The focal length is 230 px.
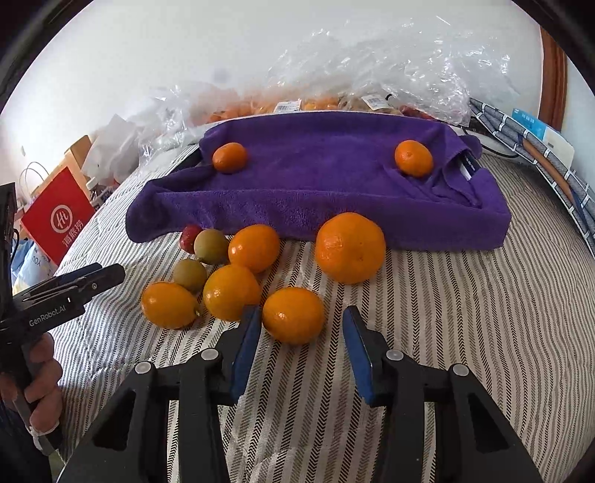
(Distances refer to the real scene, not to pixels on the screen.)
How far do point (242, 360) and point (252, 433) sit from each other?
0.053 m

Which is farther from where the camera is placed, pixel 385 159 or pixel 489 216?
pixel 385 159

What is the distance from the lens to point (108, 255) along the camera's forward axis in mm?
199

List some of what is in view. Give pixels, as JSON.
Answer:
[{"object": "folded grey checked fabric", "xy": [536, 156]}]

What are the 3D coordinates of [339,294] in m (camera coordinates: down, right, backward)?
(0.026, 0.023, -0.139)

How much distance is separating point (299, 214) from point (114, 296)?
0.187 m

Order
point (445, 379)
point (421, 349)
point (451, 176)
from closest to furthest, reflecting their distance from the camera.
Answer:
point (445, 379) → point (421, 349) → point (451, 176)

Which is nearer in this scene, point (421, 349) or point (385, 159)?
point (421, 349)

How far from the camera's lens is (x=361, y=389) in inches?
2.82

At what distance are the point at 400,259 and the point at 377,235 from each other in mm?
39

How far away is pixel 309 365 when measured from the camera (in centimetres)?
11.2

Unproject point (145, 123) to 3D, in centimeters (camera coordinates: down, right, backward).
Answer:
(-39.4, -47.5, -48.9)

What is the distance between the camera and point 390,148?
23.6cm

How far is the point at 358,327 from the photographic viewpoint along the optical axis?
0.095 m

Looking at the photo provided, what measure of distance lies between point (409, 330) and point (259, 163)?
23.4 cm

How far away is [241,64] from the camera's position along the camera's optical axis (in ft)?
1.179

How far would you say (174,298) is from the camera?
123mm

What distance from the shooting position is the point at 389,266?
147 mm
